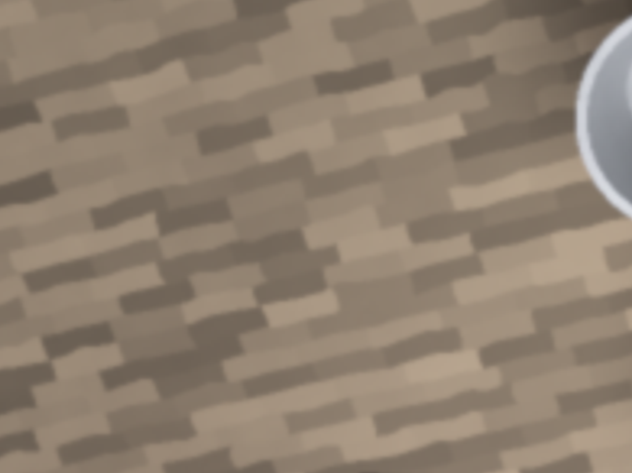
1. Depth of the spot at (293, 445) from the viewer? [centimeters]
47.7 cm
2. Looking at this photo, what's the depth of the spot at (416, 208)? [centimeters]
44.1 cm
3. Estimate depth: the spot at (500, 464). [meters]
0.455 m
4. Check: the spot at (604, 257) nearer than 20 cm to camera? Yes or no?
No
